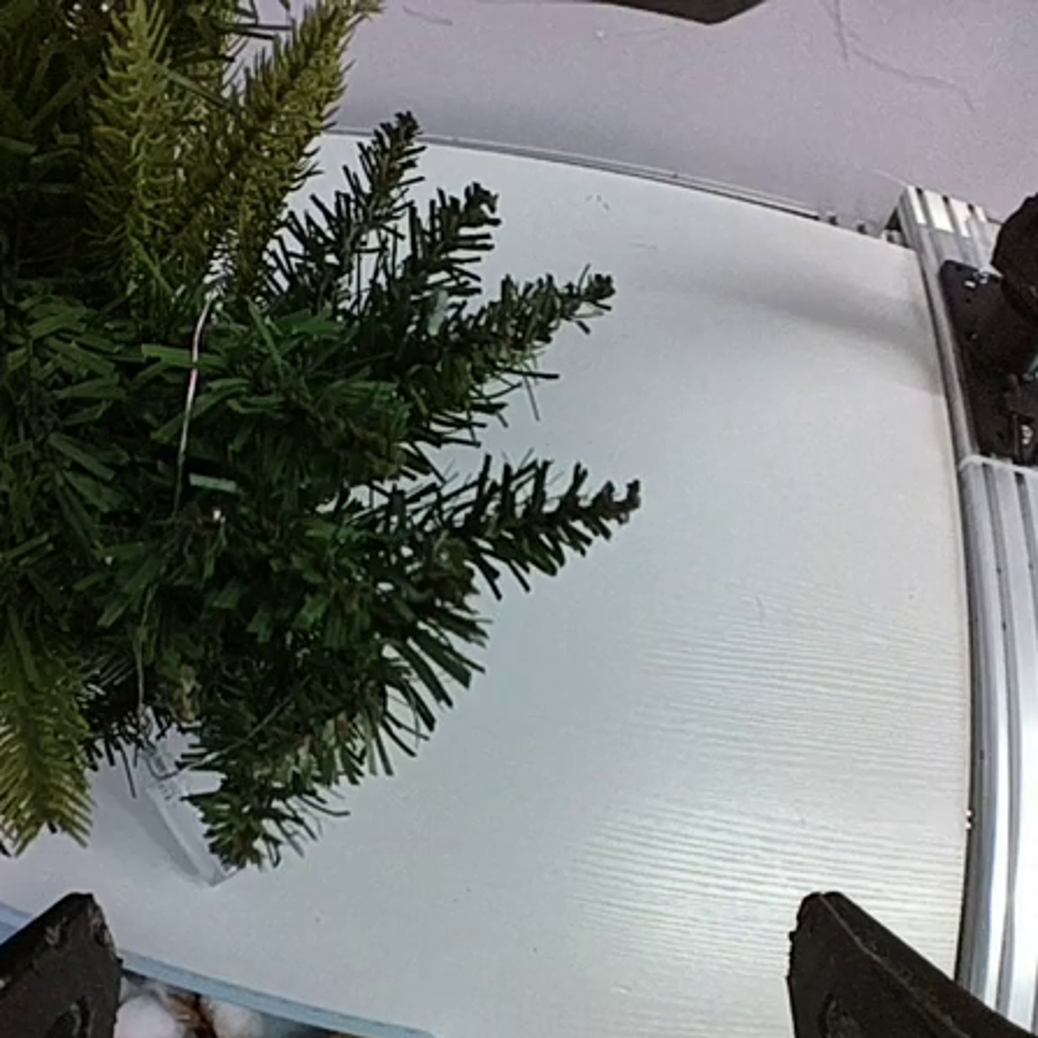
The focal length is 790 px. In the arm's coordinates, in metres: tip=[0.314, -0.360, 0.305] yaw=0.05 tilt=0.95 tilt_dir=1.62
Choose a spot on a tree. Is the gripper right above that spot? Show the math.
Tree: pixel (133, 395)
Going straight down, the gripper lands at: (462, 951)
Offset right in the picture ≈ -0.053 m
Offset up in the picture ≈ 0.080 m
Picture right, in the arm's axes = (cos(yaw), sin(yaw)) = (cos(0.05), sin(0.05)) = (0.999, 0.050)
Picture up, in the arm's axes = (-sin(yaw), cos(yaw)) = (-0.050, 0.999)
Move = offset right * picture right + offset up * picture up = -0.053 * (0.999, 0.050) + 0.080 * (-0.050, 0.999) = (-0.057, 0.077) m
New position = tip + move = (0.314, -0.360) + (-0.057, 0.077) = (0.257, -0.283) m
Distance to move = sqrt((-0.057)^2 + 0.077^2) = 0.096 m
Lined up (within 0.02 m)? 0.096 >= 0.02, so no
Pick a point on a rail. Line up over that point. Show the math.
Rail: pixel (1002, 697)
Going straight down, the gripper lands at: (462, 951)
Offset right in the picture ≈ 0.326 m
Offset up in the picture ≈ 0.114 m
Picture right, in the arm's axes = (cos(yaw), sin(yaw)) = (cos(0.05), sin(0.05)) = (0.999, 0.050)
Picture up, in the arm's axes = (-sin(yaw), cos(yaw)) = (-0.050, 0.999)
Move = offset right * picture right + offset up * picture up = 0.326 * (0.999, 0.050) + 0.114 * (-0.050, 0.999) = (0.320, 0.130) m
New position = tip + move = (0.314, -0.360) + (0.320, 0.130) = (0.634, -0.230) m
Distance to move = sqrt(0.320^2 + 0.130^2) = 0.345 m
Lined up already (within 0.02 m)? 0.345 >= 0.02, so no
